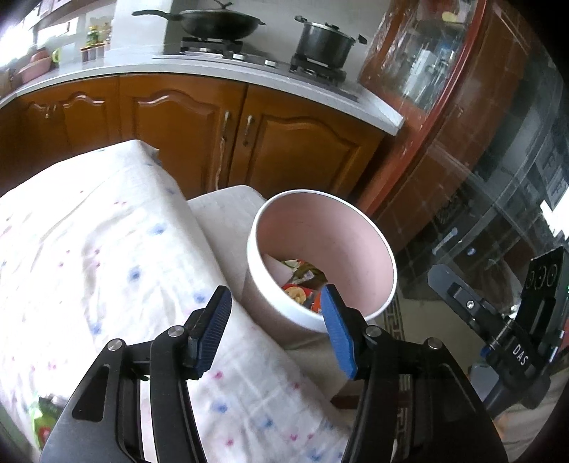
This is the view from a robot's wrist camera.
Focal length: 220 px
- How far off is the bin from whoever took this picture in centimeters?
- about 34 centimetres
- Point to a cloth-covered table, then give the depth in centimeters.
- (x=106, y=249), 20 centimetres
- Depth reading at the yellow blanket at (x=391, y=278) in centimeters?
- no yellow blanket in this image
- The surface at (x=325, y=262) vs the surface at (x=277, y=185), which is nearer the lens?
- the surface at (x=325, y=262)
